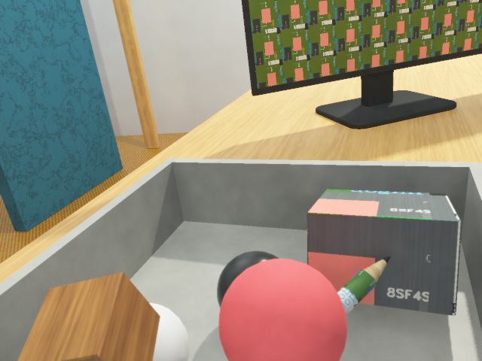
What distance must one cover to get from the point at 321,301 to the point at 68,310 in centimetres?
12.0

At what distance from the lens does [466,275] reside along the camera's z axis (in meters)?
0.318

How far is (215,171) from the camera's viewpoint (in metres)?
0.416

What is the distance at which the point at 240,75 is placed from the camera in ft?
9.705

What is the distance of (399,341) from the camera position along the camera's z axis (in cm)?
26.7

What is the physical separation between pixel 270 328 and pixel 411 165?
0.741ft

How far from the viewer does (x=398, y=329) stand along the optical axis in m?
0.276

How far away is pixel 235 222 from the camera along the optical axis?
435 mm

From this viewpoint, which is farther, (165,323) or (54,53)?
(54,53)

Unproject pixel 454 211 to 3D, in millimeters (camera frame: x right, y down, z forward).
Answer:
(141, 21, 266)

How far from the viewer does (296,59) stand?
69.4 centimetres

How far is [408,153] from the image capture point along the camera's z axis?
1.870 ft

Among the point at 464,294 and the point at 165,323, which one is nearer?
the point at 165,323

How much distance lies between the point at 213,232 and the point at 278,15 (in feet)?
1.345

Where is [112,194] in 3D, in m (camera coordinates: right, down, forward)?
(-0.179, 0.019, 0.563)

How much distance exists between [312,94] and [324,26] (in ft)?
0.989

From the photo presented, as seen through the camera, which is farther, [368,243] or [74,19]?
[74,19]
